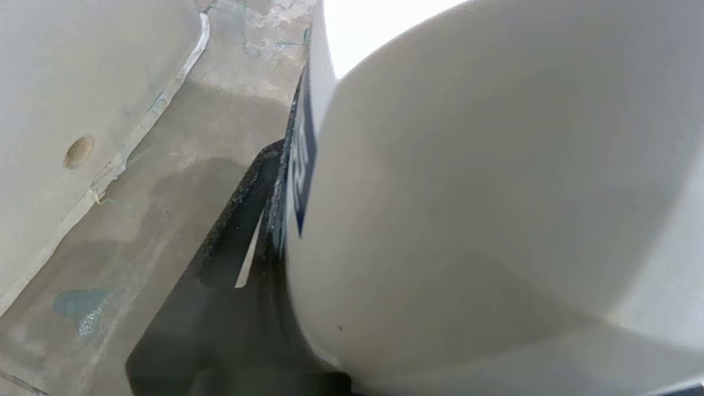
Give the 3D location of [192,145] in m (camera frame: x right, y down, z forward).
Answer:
(-0.097, -0.032, 0.273)

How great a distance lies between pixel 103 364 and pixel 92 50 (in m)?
0.149

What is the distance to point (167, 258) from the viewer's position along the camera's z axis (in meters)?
0.246

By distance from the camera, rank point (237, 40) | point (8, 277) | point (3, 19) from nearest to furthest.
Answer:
1. point (3, 19)
2. point (8, 277)
3. point (237, 40)

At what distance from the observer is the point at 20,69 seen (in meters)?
0.167

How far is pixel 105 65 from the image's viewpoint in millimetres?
213

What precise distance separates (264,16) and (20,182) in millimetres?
196

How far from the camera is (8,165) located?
181 millimetres

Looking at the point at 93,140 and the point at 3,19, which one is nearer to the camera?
the point at 3,19

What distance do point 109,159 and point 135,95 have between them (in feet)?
0.125

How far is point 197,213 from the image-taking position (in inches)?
10.21

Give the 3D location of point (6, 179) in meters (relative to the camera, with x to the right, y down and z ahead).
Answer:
(-0.142, -0.007, 0.183)

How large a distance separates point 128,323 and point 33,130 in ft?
0.339

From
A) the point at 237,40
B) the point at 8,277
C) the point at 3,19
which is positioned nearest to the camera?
the point at 3,19

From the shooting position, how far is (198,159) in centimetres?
27.1

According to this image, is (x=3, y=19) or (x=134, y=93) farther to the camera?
(x=134, y=93)

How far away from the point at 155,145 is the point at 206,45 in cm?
8.2

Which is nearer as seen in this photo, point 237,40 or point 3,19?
point 3,19

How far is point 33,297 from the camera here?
224mm

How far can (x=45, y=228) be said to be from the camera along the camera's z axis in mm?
221

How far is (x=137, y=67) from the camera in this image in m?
0.239

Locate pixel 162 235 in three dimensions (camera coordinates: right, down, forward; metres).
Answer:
(-0.105, 0.020, 0.250)
